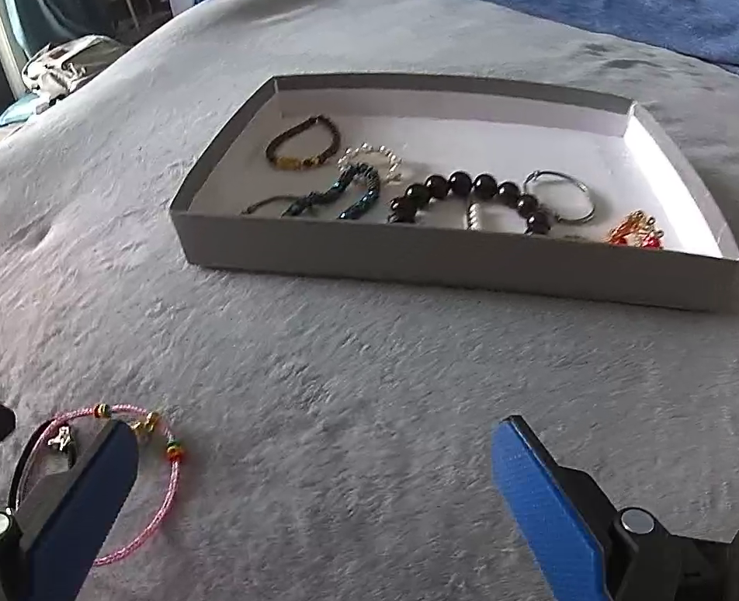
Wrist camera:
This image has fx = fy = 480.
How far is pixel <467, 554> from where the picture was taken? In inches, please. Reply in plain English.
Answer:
Pixel <467, 554> has a depth from the camera of 5.5 inches.
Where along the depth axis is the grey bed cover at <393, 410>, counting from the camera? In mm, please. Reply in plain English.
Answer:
The distance between the lens and the grey bed cover at <393, 410> is 181 millimetres.
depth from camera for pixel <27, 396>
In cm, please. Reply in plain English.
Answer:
The z-distance from the camera to pixel <27, 396> is 18.0 centimetres.
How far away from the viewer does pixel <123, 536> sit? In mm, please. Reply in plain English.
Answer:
Along the camera's viewing axis, pixel <123, 536> is 140 millimetres out.
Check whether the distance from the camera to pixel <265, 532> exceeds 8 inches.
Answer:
no
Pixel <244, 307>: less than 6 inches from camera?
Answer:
no
